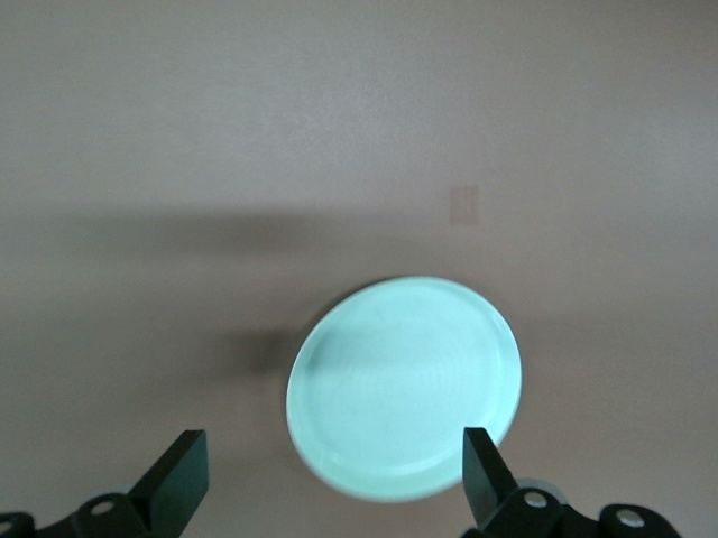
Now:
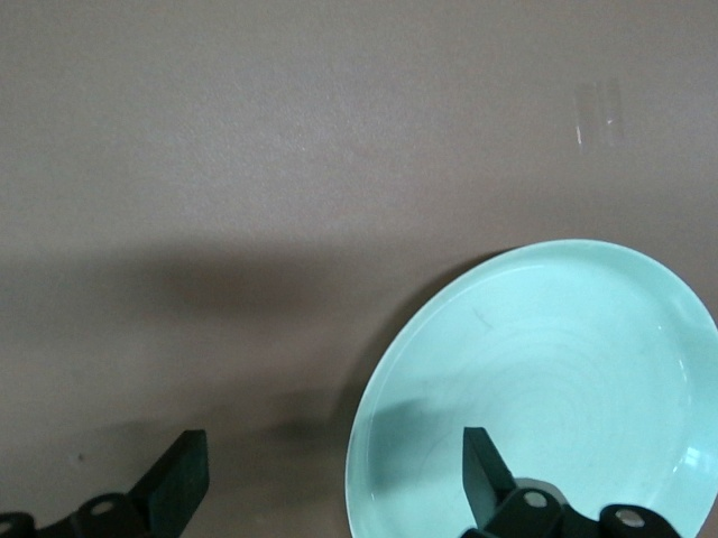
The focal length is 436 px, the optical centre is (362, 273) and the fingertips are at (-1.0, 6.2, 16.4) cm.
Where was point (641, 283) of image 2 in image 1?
[476, 306]
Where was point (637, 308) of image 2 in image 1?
[474, 320]
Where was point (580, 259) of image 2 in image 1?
[443, 290]
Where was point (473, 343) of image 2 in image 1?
[373, 325]
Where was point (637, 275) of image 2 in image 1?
[474, 302]
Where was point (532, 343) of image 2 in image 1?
[408, 330]
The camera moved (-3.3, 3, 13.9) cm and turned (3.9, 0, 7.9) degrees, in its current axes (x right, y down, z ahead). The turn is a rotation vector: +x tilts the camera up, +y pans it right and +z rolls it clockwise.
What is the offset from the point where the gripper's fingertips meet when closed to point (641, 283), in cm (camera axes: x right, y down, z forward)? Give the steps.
Same point in image 1: (476, 306)
Lens distortion: small
Corrected for the turn = (476, 306) rotated by (-3.9, 0, -7.9) degrees = (482, 320)
Parallax in x = 482 − 641 = -159 px
Pixels from centre = 482 − 362 = 120 px
Depth = (focal length × move right − pixels from centre × move ahead) ÷ parallax = (436 × (-3.3) − 120 × 13.9) ÷ (-159) = (-1438.8 − 1668) ÷ (-159) = -3106.8 ÷ (-159) = 19.5 cm
Right of the camera ≈ 12.6 cm
Down from the camera ≈ 0.4 cm
From the fingertips = (right, down, depth) − fingertips = (12.6, 0.4, 19.5) − (-1.0, 6.2, 16.4) = (13.6, -5.8, 3.1) cm
Between the fingers? no
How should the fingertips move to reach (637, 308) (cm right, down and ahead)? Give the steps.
Same point in image 1: (474, 320)
Lens distortion: small
Corrected for the turn = (474, 320) rotated by (-3.9, 0, -7.9) degrees = (482, 334)
Parallax in x = 482 − 637 = -155 px
Pixels from centre = 482 − 362 = 120 px
Depth = (focal length × move right − pixels from centre × move ahead) ÷ parallax = (436 × (-3.3) − 120 × 13.9) ÷ (-155) = (-1438.8 − 1668) ÷ (-155) = -3106.8 ÷ (-155) = 20.0 cm
Right of the camera = (x − centre x) × depth ÷ focal length = (637 − 362) × 20.0 ÷ 436 = 12.6 cm
Down from the camera = (y − centre y) × depth ÷ focal length = (308 − 273) × 20.0 ÷ 436 = 1.6 cm
From the fingertips = (right, down, depth) − fingertips = (12.6, 1.6, 20.0) − (-1.0, 6.2, 16.4) = (13.6, -4.6, 3.6) cm
Between the fingers? no
